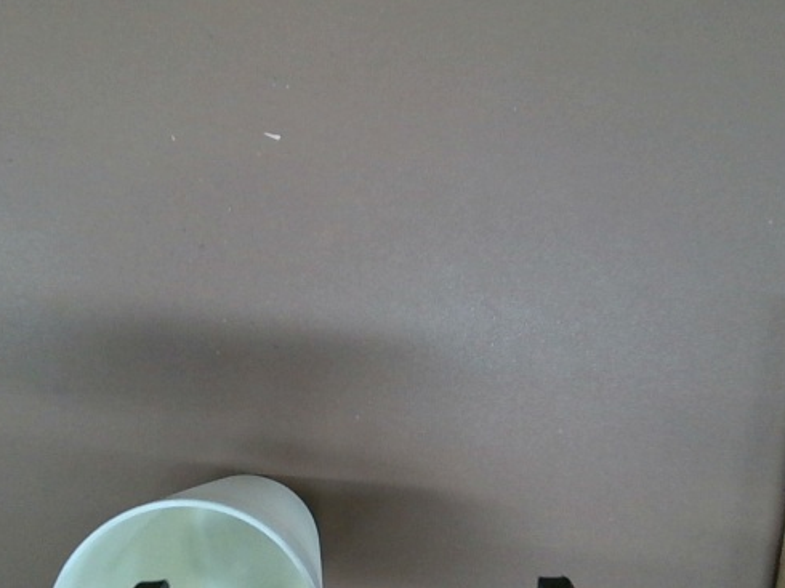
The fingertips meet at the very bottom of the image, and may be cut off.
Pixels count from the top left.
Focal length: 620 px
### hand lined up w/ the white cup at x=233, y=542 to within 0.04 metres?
No

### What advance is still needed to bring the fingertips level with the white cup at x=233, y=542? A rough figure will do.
8 centimetres

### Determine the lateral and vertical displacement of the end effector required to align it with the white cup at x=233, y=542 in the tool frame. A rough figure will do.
Left 5 centimetres, then down 2 centimetres

